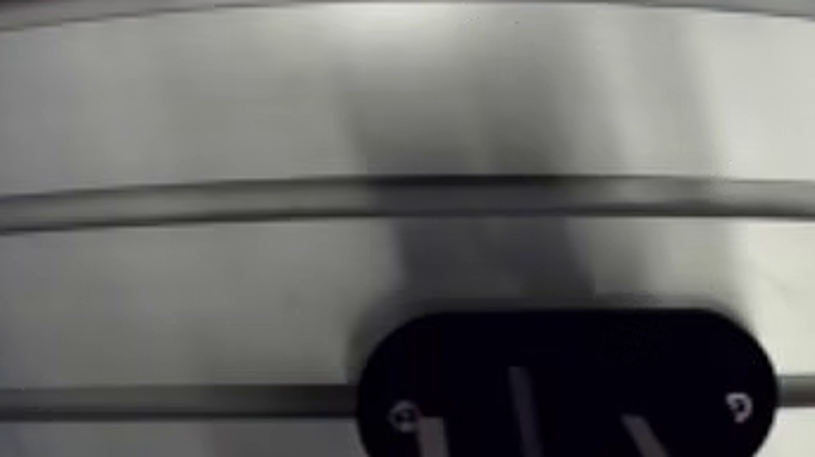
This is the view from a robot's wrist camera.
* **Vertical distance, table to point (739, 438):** 0.7 inches
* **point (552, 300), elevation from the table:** 0.0 inches
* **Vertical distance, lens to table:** 8.2 inches
